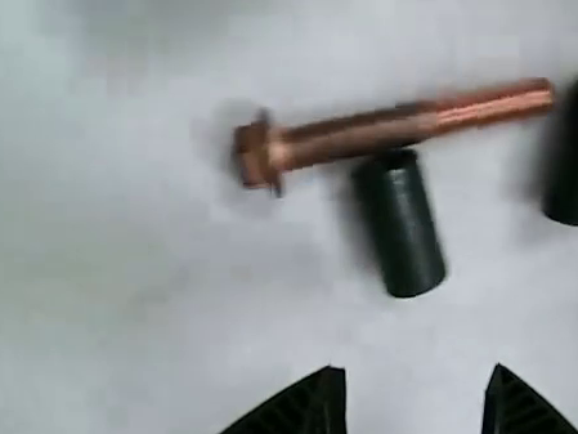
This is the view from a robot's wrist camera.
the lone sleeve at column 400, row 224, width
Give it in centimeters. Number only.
1.7
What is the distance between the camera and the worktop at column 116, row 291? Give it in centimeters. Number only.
16.7
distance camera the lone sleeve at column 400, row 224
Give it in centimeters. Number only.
14.3
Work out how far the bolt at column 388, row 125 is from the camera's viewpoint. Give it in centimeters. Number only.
13.4
